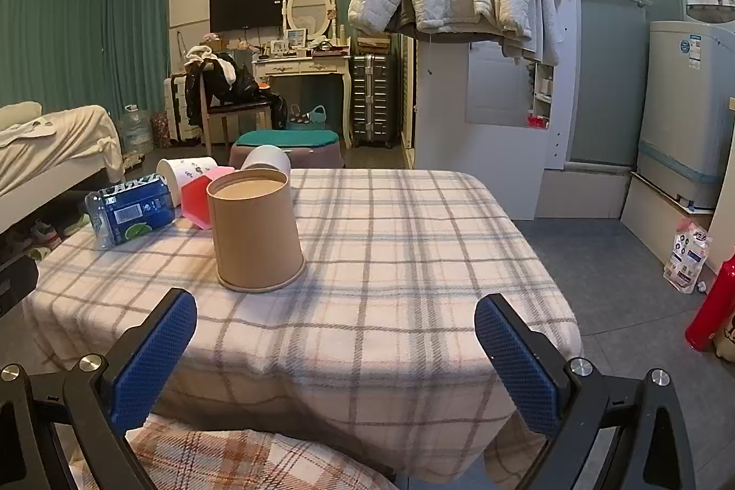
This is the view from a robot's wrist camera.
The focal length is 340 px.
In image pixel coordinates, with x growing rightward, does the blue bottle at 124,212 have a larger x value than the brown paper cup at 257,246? No.
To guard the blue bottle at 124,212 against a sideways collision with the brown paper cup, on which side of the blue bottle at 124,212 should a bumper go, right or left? Right.
